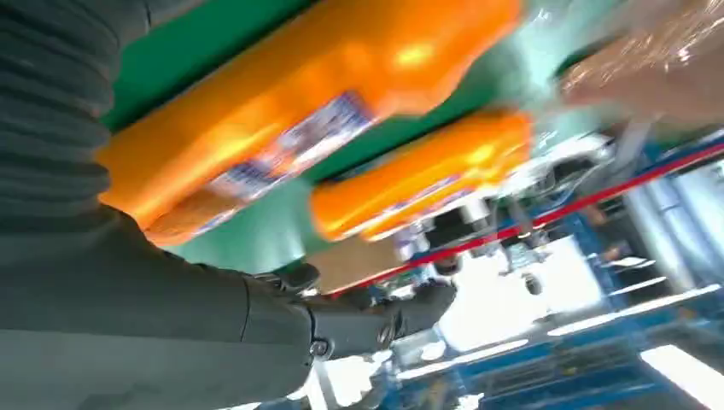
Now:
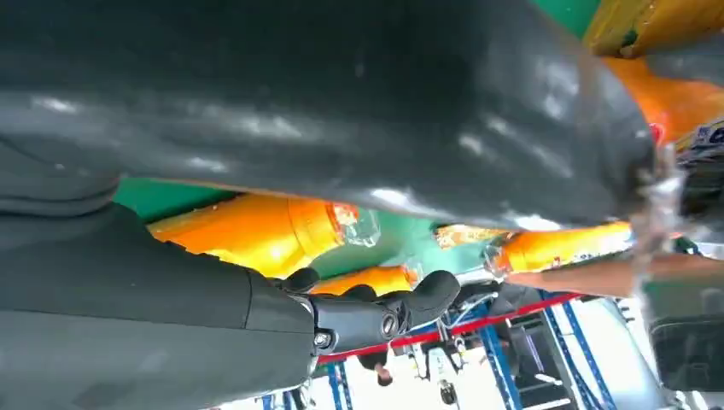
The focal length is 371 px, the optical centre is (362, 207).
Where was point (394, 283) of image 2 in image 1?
[511, 152]
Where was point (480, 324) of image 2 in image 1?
[572, 208]
